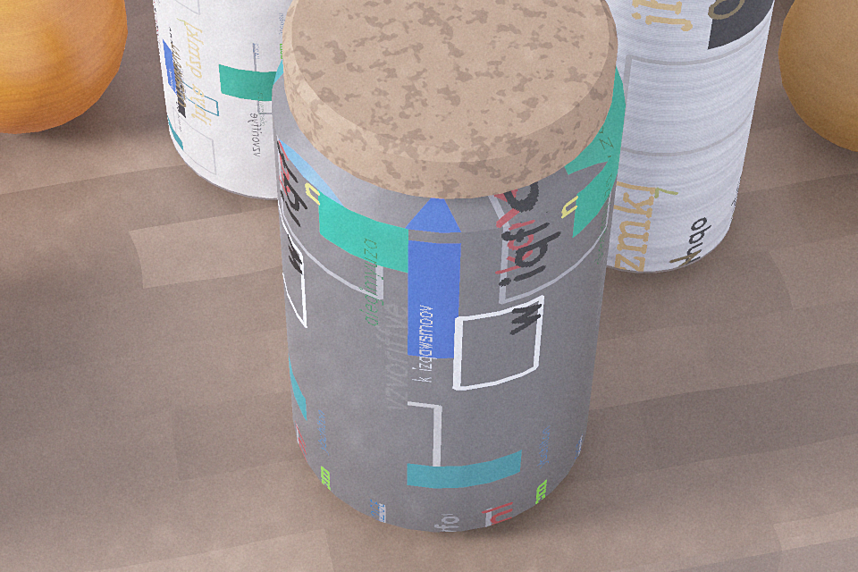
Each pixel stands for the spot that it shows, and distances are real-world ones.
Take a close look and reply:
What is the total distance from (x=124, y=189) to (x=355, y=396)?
14.1cm

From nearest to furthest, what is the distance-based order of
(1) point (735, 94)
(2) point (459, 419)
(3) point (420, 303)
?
(3) point (420, 303)
(2) point (459, 419)
(1) point (735, 94)

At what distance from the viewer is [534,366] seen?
47.3 centimetres

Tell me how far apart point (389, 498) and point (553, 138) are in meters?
0.125

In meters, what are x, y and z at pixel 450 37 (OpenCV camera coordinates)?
(0.004, -0.051, 0.434)

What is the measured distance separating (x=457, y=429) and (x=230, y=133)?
0.128 m

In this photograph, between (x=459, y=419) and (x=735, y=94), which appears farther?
(x=735, y=94)

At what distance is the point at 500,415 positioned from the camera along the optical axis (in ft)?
1.579

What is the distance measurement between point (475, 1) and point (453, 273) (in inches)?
2.26

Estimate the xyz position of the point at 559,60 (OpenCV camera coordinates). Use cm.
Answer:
(2.7, -4.6, 43.0)

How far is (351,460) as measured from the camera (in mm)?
504

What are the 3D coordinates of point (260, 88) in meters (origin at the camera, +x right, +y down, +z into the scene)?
(-0.044, -0.052, 0.551)

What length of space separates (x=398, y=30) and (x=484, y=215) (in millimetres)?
43

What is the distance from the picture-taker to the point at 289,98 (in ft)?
1.430

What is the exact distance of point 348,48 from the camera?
43.2 centimetres

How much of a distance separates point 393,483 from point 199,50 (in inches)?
5.05

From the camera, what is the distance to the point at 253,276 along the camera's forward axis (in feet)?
1.882

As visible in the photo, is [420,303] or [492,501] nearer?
[420,303]

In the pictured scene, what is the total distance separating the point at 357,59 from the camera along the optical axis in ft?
1.410

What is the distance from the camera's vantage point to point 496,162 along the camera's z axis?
1.367 feet

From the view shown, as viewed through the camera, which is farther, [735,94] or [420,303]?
[735,94]

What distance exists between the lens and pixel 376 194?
1.406ft

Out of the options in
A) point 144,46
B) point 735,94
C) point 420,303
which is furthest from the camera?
point 144,46
